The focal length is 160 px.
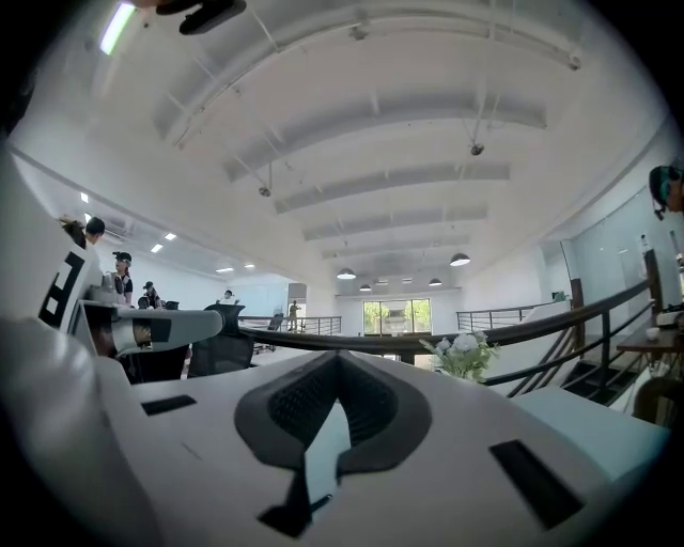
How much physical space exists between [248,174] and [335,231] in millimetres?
2848

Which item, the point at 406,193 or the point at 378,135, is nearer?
the point at 378,135

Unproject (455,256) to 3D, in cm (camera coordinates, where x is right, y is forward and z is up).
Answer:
(281.0, 346.5, 32.1)

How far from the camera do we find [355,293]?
7624mm

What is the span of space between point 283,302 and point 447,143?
6.57m

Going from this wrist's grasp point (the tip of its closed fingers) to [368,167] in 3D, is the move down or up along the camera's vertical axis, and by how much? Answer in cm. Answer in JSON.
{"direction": "up", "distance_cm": 204.4}

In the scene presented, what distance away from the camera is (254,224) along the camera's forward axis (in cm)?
357.6

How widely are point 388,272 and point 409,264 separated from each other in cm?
95.7

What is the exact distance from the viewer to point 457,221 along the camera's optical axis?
377.9 cm

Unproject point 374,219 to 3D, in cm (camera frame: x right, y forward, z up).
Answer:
(93.3, 440.4, 143.9)

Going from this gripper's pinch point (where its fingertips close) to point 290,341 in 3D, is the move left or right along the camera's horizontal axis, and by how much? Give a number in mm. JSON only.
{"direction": "left", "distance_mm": 263}

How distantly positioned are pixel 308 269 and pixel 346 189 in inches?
128.82

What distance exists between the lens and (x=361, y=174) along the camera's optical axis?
2.97m

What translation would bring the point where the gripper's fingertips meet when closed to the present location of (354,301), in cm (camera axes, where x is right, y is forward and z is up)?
(61.1, 757.6, -150.1)

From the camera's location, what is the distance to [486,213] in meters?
3.40

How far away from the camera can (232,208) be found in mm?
2945

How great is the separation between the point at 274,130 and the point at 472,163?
354.9 cm

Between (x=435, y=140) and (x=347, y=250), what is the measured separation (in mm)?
4143

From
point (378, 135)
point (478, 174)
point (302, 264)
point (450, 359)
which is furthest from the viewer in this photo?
point (302, 264)

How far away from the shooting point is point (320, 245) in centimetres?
551.5

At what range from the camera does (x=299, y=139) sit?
204.7cm

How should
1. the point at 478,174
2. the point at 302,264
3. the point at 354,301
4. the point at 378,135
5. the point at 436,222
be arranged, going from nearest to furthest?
the point at 378,135, the point at 478,174, the point at 436,222, the point at 302,264, the point at 354,301

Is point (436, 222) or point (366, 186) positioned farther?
point (436, 222)

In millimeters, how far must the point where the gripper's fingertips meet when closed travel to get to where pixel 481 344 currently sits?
463

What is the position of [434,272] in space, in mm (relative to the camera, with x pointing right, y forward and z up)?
(3906, 6217, -128)

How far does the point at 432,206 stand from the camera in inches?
142.69
